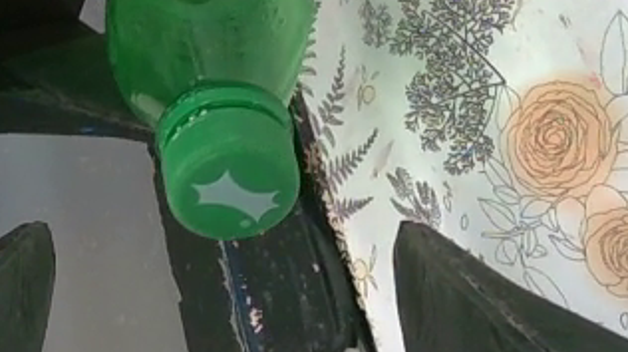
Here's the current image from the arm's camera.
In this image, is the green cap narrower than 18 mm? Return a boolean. false
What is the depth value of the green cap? Around 165 mm.
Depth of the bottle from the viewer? Its depth is about 192 mm.
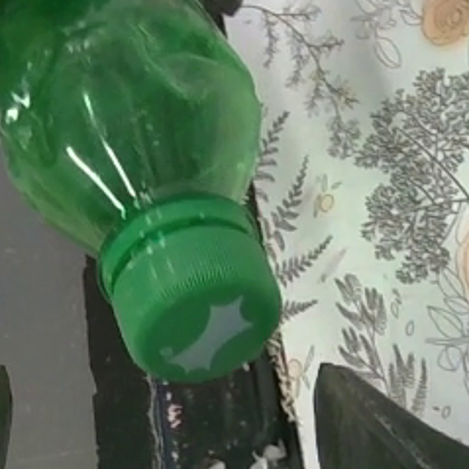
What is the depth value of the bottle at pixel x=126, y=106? Around 153 mm.
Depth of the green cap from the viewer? Its depth is about 131 mm.
